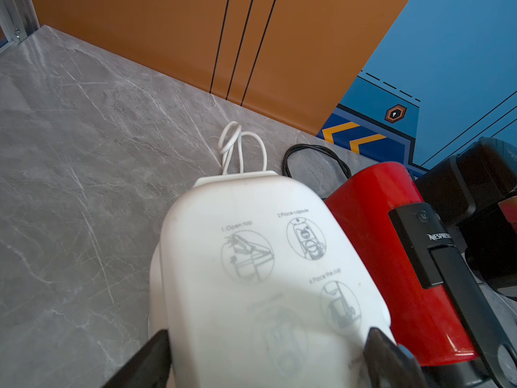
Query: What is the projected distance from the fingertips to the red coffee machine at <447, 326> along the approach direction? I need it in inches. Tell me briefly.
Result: Approx. 2.6 in.
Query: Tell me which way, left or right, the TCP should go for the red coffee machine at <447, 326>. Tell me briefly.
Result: My answer: right.
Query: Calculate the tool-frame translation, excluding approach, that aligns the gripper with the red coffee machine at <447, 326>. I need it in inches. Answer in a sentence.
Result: It's 5.6 in to the right and 3.0 in down.
